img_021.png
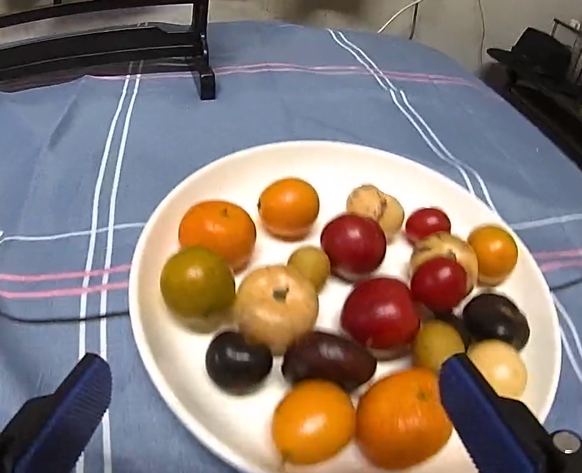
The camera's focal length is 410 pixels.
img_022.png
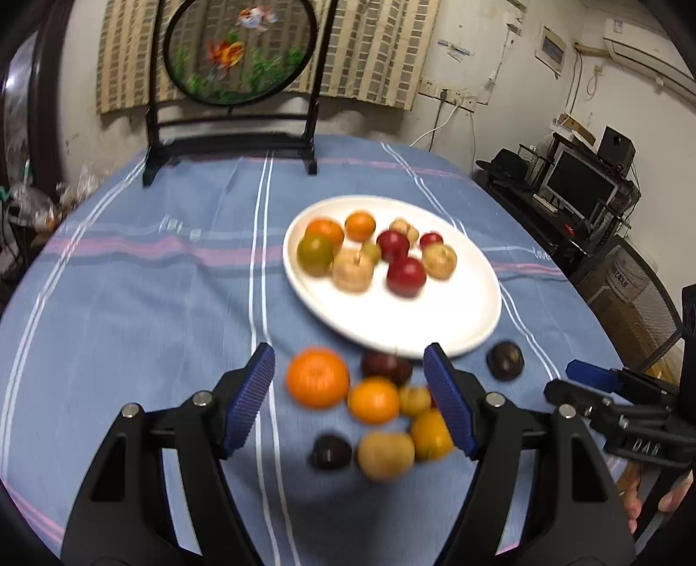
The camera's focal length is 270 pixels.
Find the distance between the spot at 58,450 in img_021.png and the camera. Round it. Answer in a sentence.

The spot at 58,450 in img_021.png sits about 3in away.

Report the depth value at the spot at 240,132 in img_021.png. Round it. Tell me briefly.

Depth: 15in.

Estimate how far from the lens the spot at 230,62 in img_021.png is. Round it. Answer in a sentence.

It's 19in away.

